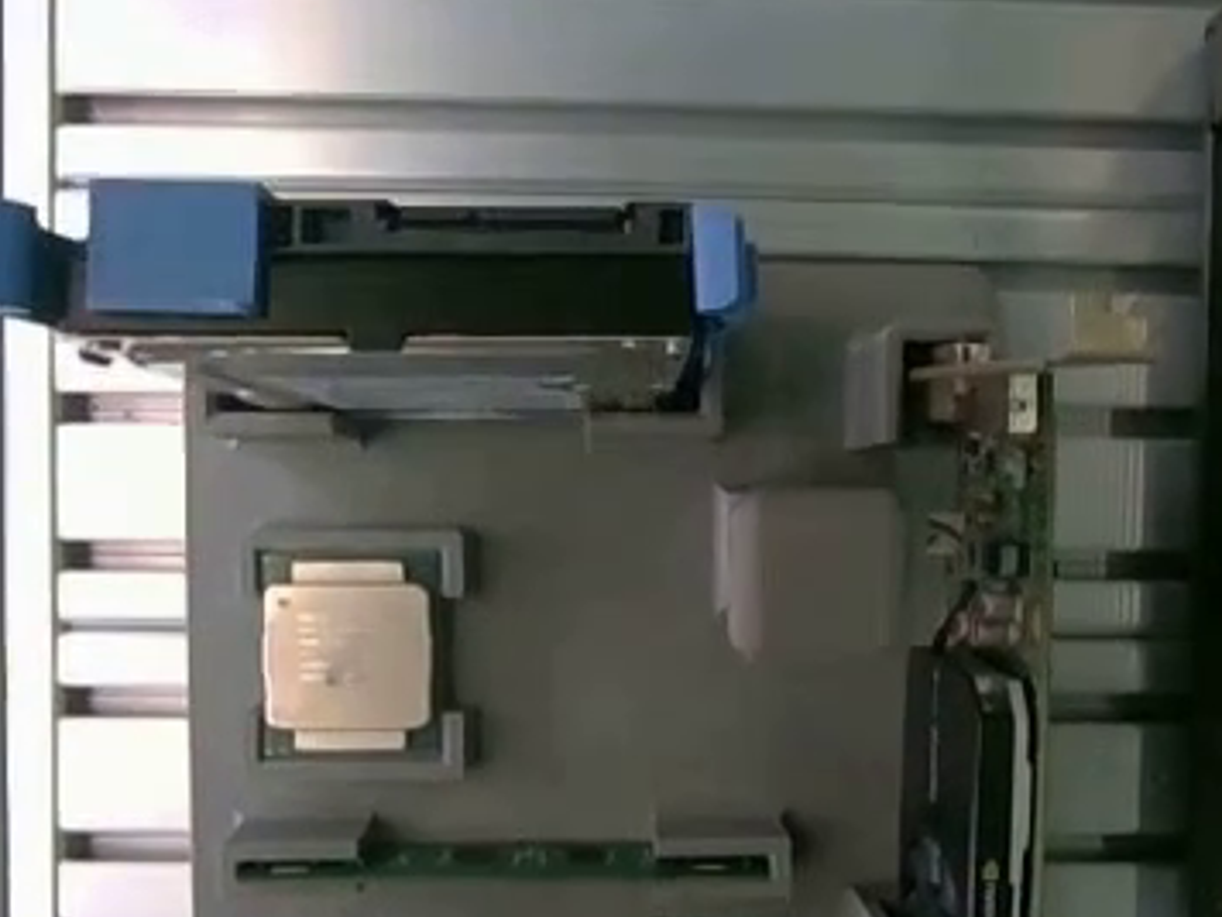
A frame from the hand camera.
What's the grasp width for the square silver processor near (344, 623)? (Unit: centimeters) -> 4.3 cm.
